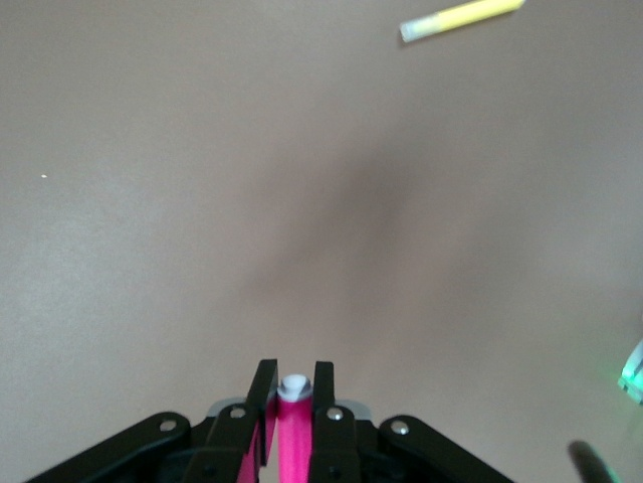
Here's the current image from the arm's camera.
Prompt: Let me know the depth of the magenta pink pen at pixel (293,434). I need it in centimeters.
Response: About 14 cm.

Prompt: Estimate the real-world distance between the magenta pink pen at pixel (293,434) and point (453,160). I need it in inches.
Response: About 13 in.

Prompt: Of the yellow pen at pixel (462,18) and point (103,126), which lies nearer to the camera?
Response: Point (103,126).

